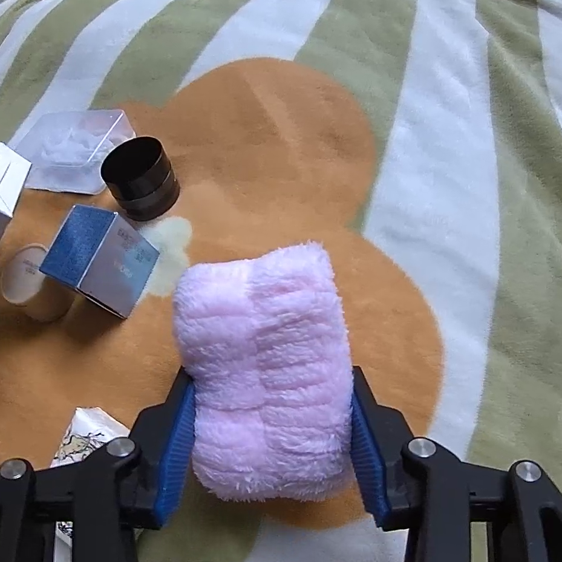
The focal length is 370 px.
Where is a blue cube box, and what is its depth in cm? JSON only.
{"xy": [101, 256], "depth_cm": 14.3}
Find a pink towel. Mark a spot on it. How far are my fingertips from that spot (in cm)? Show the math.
Where the fingertips would meet: pixel (271, 386), depth ≈ 12.9 cm
Pink towel: pixel (259, 330), depth ≈ 10.3 cm
Ahead = object depth − fingertip depth = 10.3 − 12.9 = -2.6 cm
Right of the fingertips ≈ -0.4 cm
Down from the fingertips ≈ -2.4 cm
Total distance = √(ahead² + right² + down²) = √((-2.6)² + (-0.4)² + (-2.4)²) = 3.6 cm
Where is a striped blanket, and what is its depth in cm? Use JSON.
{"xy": [517, 176], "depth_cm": 17.1}
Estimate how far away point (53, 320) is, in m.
0.17
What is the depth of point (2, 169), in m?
0.14
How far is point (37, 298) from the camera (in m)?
0.15
